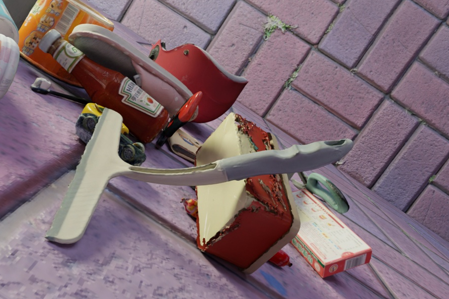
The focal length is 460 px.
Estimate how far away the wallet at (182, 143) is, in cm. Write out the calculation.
Opposite edges: (167, 139), (195, 161)
Actual size across the line of sight ≈ 6.0 cm
Size in the image = √((195 − 167)² + (161 − 139)²) = 36 px
Distance = focal length × actual size / size in the image = 460 × 6.0 / 36 = 76.7 cm
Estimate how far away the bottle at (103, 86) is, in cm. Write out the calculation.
Opposite edges: (44, 35), (160, 131)
Actual size across the line of sight ≈ 21.2 cm
Size in the image = √((160 − 44)² + (131 − 35)²) = 151 px
Distance = focal length × actual size / size in the image = 460 × 21.2 / 151 = 64.6 cm
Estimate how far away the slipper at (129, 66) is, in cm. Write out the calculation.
Opposite edges: (76, 26), (184, 104)
Actual size across the line of sight ≈ 21.1 cm
Size in the image = √((184 − 76)² + (104 − 26)²) = 133 px
Distance = focal length × actual size / size in the image = 460 × 21.1 / 133 = 73.0 cm
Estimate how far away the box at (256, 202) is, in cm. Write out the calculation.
Opposite edges: (243, 118), (245, 273)
Actual size across the line of sight ≈ 16.8 cm
Size in the image = √((245 − 243)² + (273 − 118)²) = 155 px
Distance = focal length × actual size / size in the image = 460 × 16.8 / 155 = 49.9 cm
